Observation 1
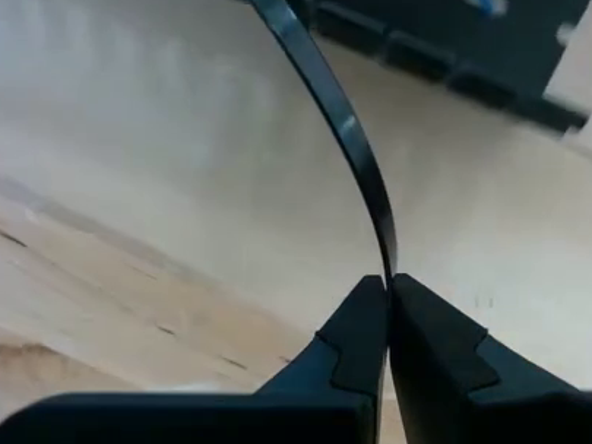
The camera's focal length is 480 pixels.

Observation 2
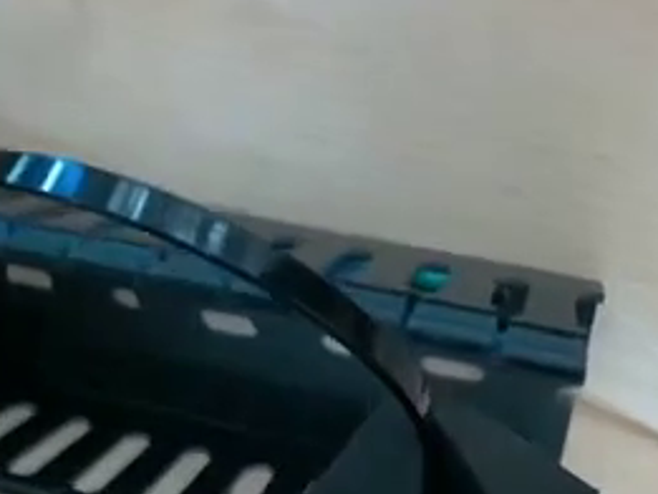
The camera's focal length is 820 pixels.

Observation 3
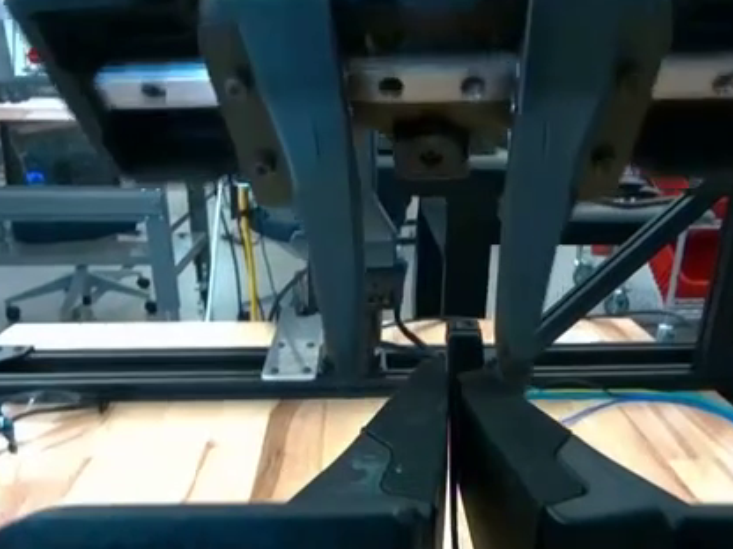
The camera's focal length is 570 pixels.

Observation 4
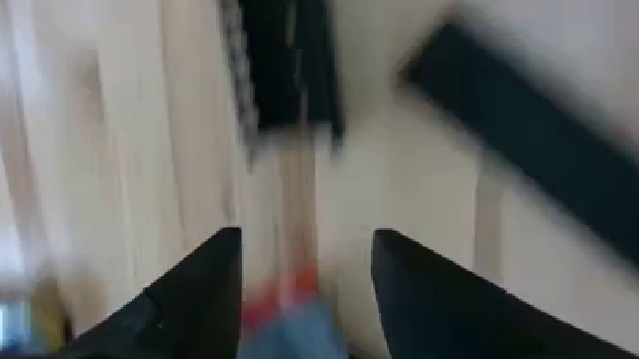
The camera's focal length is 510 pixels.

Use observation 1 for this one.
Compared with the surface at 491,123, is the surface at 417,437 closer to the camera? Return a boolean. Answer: True
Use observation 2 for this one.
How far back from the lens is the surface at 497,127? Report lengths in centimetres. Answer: Around 16.2 centimeters
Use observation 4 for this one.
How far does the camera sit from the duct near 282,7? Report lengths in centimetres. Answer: Around 28.5 centimeters
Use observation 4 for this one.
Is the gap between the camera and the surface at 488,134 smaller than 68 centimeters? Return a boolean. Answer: True
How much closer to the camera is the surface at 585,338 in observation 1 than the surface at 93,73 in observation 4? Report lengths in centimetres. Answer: 17.5 centimeters
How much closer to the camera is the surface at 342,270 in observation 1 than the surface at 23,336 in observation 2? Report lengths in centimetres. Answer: 3.8 centimeters
